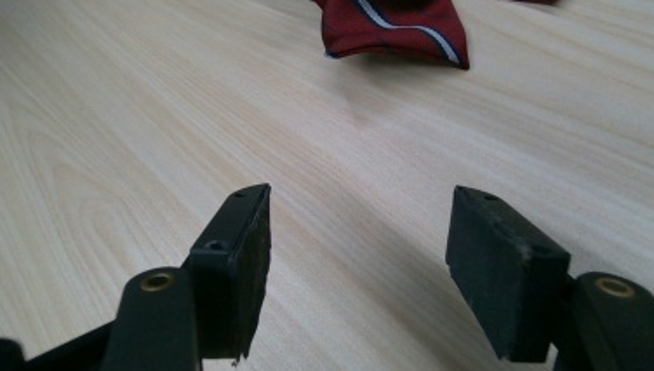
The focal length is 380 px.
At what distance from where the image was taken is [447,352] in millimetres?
123

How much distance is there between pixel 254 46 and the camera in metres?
0.20

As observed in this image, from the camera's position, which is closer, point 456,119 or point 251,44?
point 456,119

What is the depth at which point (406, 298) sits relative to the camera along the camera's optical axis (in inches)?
5.23

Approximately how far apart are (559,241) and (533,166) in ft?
0.09

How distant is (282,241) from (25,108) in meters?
0.22

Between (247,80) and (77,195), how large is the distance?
0.11 meters

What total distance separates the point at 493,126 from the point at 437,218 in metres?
0.04

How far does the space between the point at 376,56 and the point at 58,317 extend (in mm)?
192

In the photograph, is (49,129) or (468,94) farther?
(49,129)

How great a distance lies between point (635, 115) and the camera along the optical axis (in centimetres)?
13.2

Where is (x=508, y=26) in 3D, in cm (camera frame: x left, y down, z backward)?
(-7.7, -6.7, -16.1)

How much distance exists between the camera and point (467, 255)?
8.9 centimetres

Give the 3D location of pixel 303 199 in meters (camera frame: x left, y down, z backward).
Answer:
(0.010, 0.006, -0.160)

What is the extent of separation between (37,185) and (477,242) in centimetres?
24.0

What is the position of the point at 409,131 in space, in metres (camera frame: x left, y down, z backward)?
(-0.034, -0.022, -0.156)

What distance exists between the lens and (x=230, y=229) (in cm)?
7.9

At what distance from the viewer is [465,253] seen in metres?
0.09

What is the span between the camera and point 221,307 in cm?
7.1

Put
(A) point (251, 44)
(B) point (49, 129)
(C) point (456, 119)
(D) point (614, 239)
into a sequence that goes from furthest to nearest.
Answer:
1. (B) point (49, 129)
2. (A) point (251, 44)
3. (C) point (456, 119)
4. (D) point (614, 239)

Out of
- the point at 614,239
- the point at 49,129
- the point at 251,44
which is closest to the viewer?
the point at 614,239

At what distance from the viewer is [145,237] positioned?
0.580 feet

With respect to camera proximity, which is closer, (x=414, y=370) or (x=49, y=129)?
(x=414, y=370)
